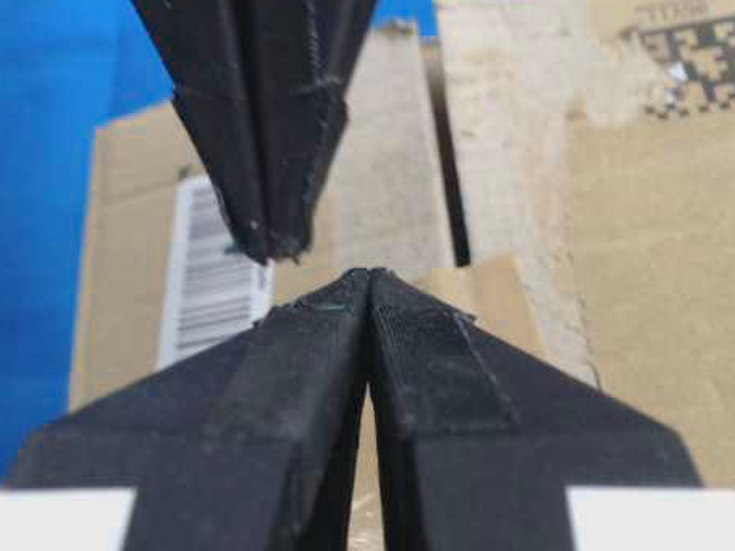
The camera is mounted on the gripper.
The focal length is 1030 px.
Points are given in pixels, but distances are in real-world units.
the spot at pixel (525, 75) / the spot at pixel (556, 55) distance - 1.0 cm
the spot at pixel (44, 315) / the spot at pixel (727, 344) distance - 26.7 cm
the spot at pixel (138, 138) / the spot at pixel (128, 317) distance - 5.8 cm
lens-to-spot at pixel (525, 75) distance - 25.6 cm
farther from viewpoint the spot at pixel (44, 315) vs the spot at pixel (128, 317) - the spot at pixel (44, 315)
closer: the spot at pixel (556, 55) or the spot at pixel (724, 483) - the spot at pixel (724, 483)
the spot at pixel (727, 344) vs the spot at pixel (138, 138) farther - the spot at pixel (138, 138)
